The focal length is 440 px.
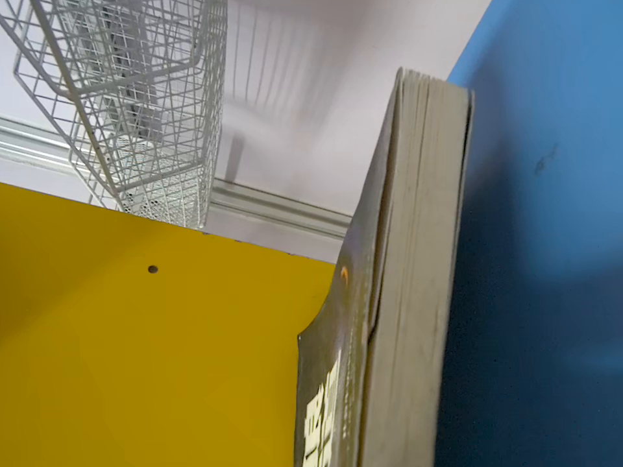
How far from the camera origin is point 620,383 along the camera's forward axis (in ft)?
0.25

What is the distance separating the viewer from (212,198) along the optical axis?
679 millimetres

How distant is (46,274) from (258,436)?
15.8 cm

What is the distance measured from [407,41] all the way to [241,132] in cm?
24.2

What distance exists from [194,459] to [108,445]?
1.79 inches

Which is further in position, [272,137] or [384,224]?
[272,137]

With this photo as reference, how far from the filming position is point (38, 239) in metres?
0.30

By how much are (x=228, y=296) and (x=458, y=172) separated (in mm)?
243

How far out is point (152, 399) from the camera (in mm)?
268

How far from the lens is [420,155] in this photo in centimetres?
9.3

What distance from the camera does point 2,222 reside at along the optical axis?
0.30 metres

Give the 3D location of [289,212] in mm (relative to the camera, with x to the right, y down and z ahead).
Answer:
(-26, -28, 693)

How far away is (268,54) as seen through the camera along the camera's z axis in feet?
1.43

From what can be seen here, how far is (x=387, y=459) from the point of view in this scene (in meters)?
0.07

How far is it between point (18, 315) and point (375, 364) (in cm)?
26.4

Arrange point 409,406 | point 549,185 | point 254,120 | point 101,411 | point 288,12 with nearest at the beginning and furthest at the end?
point 409,406
point 549,185
point 101,411
point 288,12
point 254,120

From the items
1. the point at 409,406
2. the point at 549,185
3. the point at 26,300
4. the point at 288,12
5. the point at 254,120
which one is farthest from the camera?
the point at 254,120

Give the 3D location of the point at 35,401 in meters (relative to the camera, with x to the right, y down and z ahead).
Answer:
(-0.145, 0.086, 0.255)

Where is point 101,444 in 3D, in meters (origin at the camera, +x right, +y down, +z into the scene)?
(-0.112, 0.109, 0.250)

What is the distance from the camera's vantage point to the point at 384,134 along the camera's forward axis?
0.11 meters

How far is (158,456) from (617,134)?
10.33 inches

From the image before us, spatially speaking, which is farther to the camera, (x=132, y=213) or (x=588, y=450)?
(x=132, y=213)
